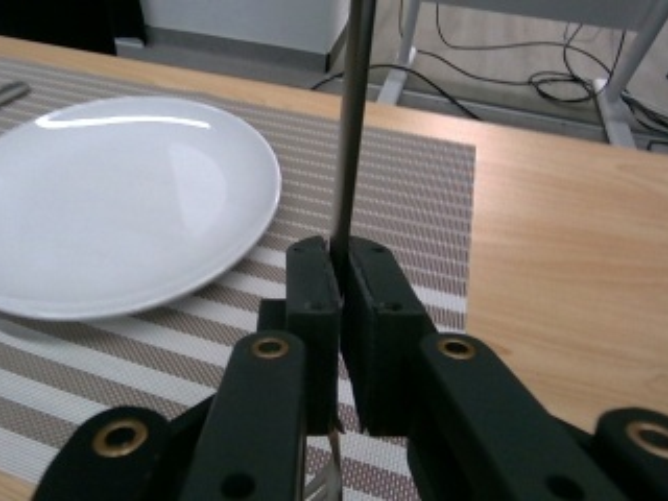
Which sits closer to the camera, the spot at pixel (255,220) or the spot at pixel (385,61), in this frame?
The spot at pixel (255,220).
Of the two, the spot at pixel (458,293) and the spot at pixel (145,345), which one is farther back?
The spot at pixel (458,293).
Under 3 meters from the camera, the spot at pixel (641,74)? Return a boolean.
True
How far do you reckon the spot at pixel (662,355) is from the spot at pixel (145,345)? A rough figure will do.
About 0.26 meters.
The spot at pixel (128,103): less than 0.17 meters from camera? Return a boolean.
False
I want to know how far the spot at pixel (385,61) is from the spot at pixel (255,220). A rough figure will do.
About 1.74 meters.
